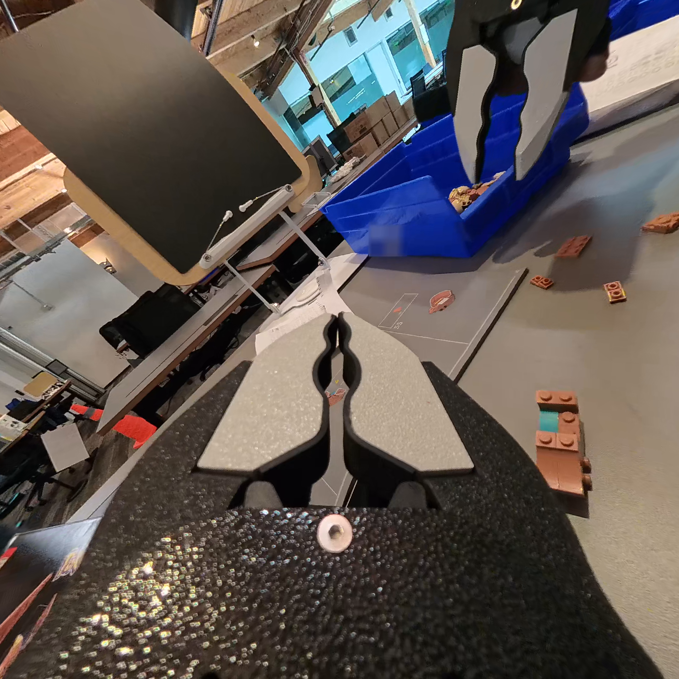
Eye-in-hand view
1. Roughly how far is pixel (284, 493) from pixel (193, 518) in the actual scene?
2.2 cm.
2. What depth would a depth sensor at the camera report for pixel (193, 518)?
5.4 cm.
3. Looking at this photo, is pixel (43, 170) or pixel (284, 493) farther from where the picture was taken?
Pixel (43, 170).
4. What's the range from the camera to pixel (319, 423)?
7.3 cm.
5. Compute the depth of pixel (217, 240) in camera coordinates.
48.3 cm.
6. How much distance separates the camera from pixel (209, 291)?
391.0 cm.
